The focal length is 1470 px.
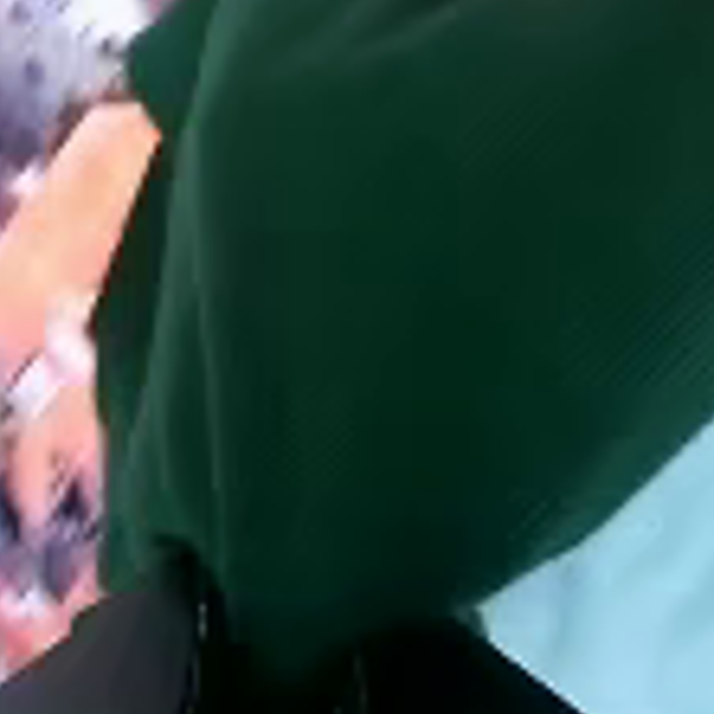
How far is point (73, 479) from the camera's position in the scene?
1.608 feet

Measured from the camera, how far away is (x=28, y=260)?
49.1cm

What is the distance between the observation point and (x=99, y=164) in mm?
478

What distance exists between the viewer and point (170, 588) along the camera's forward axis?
144 mm

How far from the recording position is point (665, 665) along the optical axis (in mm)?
427

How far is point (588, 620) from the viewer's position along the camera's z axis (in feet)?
1.415

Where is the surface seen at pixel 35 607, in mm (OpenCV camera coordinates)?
(-110, 87, 499)

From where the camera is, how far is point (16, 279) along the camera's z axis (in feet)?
1.616

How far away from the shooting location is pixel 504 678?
0.413 feet

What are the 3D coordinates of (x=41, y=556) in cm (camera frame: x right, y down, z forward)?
(-10.8, 6.9, 49.7)

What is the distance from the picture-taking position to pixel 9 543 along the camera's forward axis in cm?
50.1

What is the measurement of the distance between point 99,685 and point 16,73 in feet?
1.312

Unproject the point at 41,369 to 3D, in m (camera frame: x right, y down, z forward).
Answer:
(-0.106, 0.004, 0.491)
